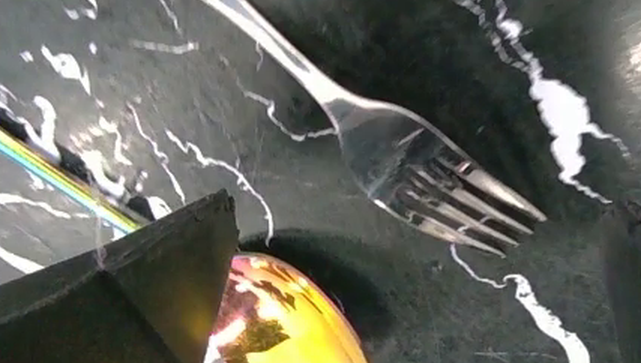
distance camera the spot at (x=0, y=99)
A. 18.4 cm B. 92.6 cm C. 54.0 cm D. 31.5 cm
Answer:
A
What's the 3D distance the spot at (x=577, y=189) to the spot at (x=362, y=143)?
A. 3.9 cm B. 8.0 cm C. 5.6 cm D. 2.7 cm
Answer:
C
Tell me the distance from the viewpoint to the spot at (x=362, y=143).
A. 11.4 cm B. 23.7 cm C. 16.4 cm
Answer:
C
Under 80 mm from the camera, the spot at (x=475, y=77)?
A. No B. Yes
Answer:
A
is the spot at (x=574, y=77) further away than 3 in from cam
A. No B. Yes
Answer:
B
